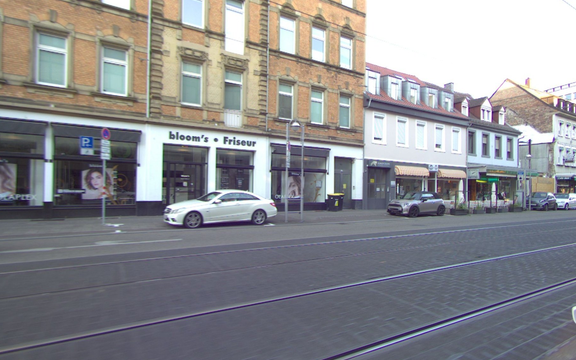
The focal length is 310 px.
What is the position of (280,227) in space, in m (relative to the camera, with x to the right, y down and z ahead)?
(-0.29, 1.75, 12.02)

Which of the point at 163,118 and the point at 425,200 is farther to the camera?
the point at 425,200

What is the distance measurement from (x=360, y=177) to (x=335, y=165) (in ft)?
6.98

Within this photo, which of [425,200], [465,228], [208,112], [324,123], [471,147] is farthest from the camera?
[471,147]

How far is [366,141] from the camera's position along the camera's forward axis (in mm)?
21979

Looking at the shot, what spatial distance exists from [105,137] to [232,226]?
19.1 feet

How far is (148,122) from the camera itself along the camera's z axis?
14475 mm

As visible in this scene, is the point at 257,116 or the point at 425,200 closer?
the point at 257,116

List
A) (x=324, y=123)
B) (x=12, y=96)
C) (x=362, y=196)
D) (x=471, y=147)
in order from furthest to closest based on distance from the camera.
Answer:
(x=471, y=147)
(x=362, y=196)
(x=324, y=123)
(x=12, y=96)

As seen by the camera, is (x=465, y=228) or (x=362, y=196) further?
(x=362, y=196)

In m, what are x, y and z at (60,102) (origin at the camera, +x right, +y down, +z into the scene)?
(-9.43, -3.10, 12.88)

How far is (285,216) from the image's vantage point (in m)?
14.1

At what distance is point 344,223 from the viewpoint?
13469mm

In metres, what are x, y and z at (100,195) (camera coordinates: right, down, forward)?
(-8.50, 0.66, 14.05)

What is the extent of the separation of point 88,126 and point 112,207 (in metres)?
3.53

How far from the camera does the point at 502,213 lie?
2002 cm

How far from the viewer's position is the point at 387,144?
2296 centimetres

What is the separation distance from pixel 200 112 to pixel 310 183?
8.97 metres

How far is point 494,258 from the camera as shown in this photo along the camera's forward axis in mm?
6455

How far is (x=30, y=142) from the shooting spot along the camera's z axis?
47.1ft

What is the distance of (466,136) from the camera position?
30.2m

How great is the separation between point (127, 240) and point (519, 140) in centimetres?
3907

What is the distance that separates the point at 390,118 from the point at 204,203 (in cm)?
1649
